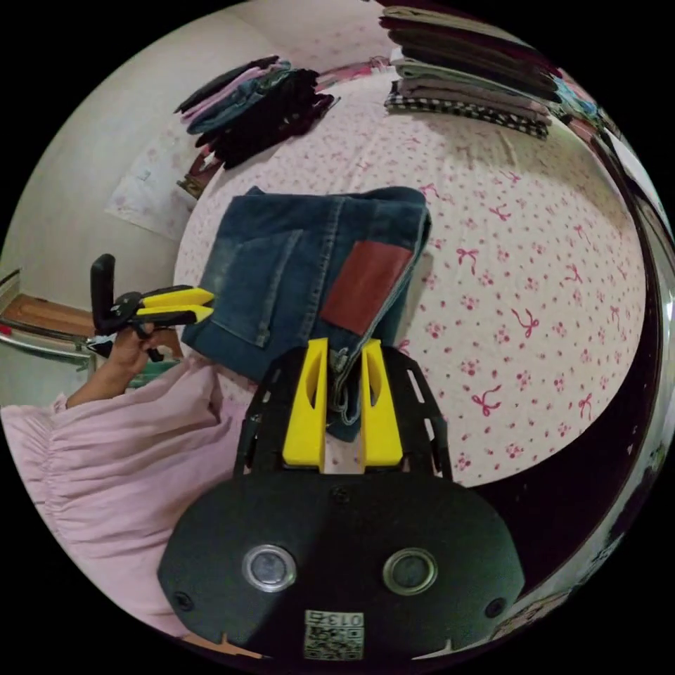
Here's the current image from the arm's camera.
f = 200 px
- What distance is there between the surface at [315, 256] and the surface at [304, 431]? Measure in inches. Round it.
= 8
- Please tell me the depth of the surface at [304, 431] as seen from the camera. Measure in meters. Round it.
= 0.07
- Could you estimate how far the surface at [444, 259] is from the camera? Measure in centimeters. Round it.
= 19
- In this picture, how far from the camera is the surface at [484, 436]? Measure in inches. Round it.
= 6
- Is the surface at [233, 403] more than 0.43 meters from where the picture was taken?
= no
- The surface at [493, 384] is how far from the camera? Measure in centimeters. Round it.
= 16
